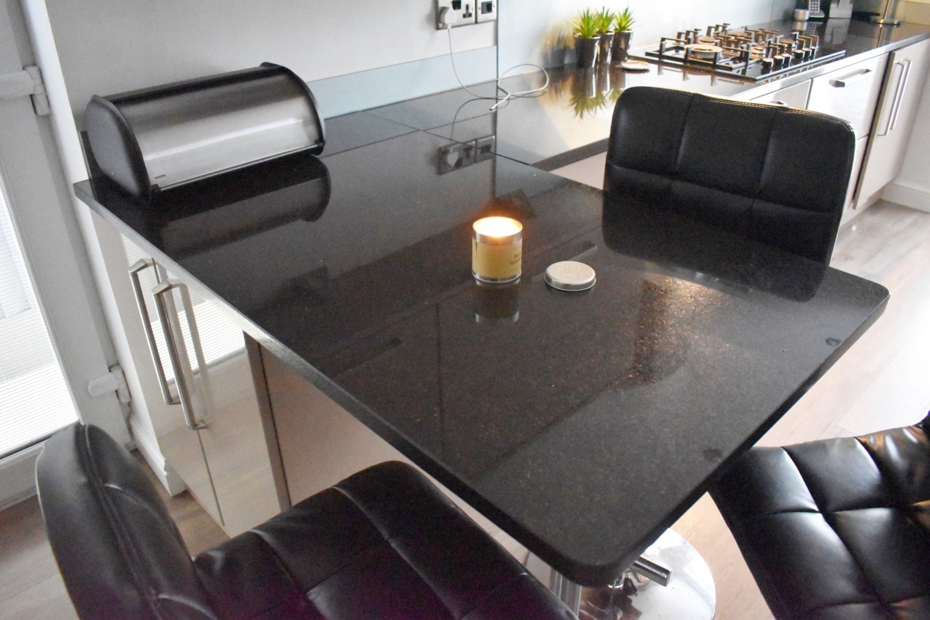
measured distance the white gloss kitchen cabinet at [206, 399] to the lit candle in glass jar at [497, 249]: 58 centimeters
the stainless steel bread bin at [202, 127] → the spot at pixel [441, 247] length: 46 centimeters
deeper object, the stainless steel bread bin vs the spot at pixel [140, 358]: the spot at pixel [140, 358]
